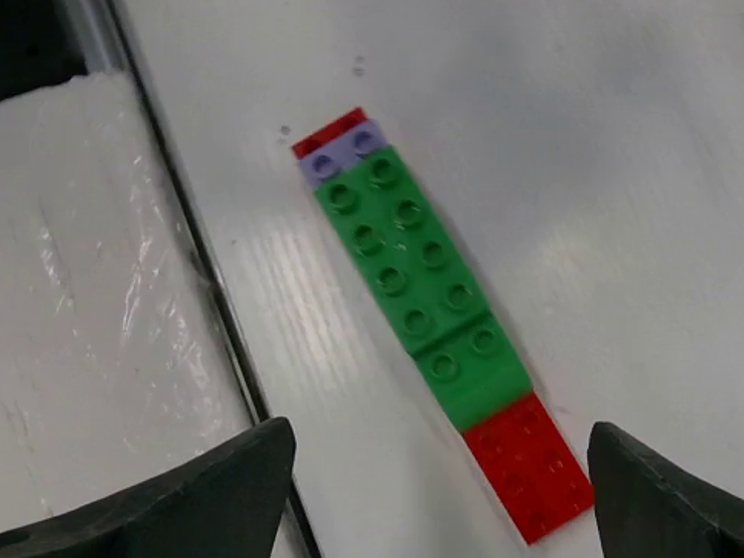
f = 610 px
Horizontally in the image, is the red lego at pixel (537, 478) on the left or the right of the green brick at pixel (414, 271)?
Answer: right
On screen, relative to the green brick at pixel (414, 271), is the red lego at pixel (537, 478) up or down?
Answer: down
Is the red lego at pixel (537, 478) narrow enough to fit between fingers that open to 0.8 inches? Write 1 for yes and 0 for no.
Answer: 0
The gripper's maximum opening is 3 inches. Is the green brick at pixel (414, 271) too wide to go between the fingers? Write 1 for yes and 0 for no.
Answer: 0
